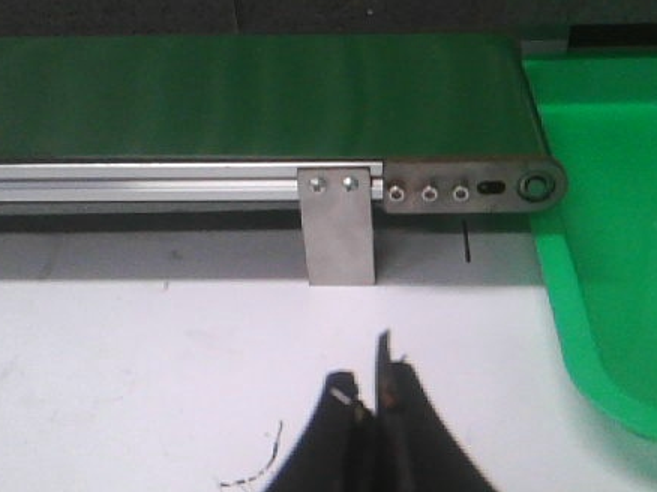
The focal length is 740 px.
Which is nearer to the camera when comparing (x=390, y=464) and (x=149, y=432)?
(x=390, y=464)

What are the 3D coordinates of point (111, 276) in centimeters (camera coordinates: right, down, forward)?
(-11.1, 1.6, 38.7)

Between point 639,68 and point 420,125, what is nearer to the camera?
point 420,125

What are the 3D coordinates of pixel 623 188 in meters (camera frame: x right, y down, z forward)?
(0.171, -0.034, 0.423)

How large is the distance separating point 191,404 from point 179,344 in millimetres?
38

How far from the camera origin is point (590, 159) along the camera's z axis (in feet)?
1.485

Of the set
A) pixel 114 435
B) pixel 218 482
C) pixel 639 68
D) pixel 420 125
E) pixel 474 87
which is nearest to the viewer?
pixel 218 482

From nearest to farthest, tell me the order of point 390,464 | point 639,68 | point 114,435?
point 390,464 < point 114,435 < point 639,68

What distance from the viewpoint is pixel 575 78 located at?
49.6cm

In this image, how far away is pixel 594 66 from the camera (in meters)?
0.491

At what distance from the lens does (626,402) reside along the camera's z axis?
0.261 m

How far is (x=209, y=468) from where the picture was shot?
0.954 ft

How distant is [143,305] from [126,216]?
7.9 centimetres

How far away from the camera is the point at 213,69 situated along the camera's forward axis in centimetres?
41.5

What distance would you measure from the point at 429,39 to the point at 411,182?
143mm

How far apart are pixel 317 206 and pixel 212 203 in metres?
0.051

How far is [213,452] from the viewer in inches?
11.67

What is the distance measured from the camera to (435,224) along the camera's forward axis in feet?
1.324

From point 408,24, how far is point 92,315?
275mm

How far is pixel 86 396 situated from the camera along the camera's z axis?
0.324 meters

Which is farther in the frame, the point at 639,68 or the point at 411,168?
the point at 639,68

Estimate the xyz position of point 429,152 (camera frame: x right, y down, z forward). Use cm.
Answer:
(4.6, -4.2, 33.1)

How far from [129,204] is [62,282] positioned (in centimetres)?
6.6
